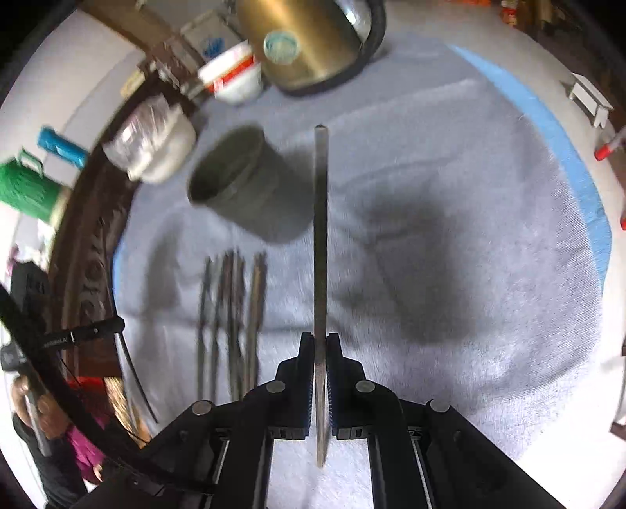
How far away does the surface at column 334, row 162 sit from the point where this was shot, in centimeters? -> 23.1 centimeters.
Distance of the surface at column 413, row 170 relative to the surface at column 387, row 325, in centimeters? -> 13.9 centimeters.
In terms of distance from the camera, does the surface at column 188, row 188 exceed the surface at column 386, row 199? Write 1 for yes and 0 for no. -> 0
